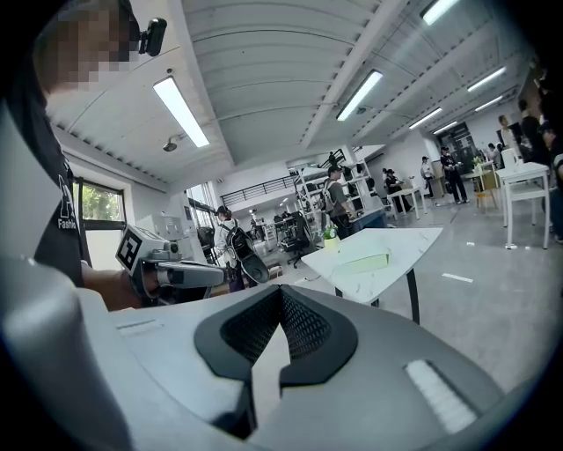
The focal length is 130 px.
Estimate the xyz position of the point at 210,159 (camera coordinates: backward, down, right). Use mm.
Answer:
(-2691, -1397, -1640)

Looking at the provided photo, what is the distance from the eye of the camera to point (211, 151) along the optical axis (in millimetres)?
2407

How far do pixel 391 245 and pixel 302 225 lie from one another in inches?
90.96

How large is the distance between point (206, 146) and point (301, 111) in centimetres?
195.1

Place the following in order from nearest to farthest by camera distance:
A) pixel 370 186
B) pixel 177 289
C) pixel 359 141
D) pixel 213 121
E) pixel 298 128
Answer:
pixel 177 289
pixel 213 121
pixel 298 128
pixel 370 186
pixel 359 141

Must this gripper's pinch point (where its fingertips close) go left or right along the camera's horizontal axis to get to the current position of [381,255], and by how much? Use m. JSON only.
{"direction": "right", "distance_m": 0.434}

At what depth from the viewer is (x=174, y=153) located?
194.9 cm

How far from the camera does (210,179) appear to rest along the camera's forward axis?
118.09 inches

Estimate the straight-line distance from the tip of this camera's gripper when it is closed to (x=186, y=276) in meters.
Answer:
0.15

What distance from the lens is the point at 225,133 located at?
2082 mm

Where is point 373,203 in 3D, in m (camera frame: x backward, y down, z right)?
(-3.092, -0.464, 2.408)

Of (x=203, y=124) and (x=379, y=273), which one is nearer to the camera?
(x=379, y=273)

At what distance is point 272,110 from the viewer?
6.258 ft

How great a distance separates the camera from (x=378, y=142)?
381.6 centimetres

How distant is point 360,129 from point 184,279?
16.072ft

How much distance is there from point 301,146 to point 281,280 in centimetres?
333.1

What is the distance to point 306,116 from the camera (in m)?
2.30

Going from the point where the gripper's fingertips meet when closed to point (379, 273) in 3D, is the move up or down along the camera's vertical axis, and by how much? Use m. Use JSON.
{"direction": "down", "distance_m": 0.166}

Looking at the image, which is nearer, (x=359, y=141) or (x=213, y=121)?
(x=213, y=121)

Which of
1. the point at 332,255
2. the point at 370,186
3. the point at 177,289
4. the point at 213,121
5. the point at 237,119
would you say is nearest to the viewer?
the point at 177,289

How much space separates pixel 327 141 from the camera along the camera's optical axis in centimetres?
346.2

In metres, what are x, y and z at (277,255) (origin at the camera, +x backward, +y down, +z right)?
(-3.333, 0.879, -0.116)

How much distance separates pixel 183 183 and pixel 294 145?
3.08 metres

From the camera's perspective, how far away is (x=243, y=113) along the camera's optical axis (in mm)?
1667

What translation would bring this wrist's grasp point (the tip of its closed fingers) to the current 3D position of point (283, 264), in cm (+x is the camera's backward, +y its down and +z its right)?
(-305.5, 102.6, 4.7)

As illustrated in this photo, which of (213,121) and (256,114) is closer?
(213,121)

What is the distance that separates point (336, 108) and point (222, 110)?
7.330ft
